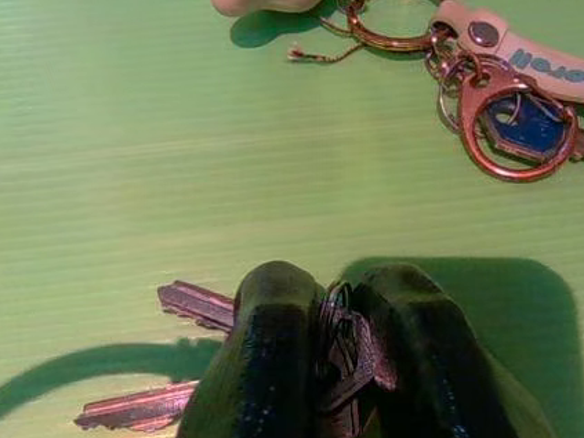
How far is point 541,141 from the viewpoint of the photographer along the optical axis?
123 millimetres

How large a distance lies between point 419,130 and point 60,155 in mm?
81

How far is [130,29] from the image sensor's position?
0.143 metres

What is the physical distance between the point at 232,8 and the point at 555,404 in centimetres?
10.6

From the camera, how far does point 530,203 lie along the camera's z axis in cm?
11.8

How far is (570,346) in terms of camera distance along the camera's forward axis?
0.346ft

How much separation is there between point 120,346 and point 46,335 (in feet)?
0.049

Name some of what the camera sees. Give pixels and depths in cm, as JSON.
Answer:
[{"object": "green table", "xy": [24, 125], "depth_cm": 13.0}]

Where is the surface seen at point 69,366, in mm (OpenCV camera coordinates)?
(-42, 28, 104)

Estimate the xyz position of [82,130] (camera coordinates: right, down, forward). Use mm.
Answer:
(-48, -20, 129)

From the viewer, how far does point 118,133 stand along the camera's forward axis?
12.9 centimetres

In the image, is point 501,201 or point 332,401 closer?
point 332,401

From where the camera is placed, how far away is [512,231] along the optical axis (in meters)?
0.115

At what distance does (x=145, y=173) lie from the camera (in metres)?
0.124

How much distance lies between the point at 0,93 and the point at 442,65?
0.105m

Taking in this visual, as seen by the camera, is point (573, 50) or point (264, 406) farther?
point (573, 50)

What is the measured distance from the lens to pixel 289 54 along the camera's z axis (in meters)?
0.136

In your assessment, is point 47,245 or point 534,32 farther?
point 534,32
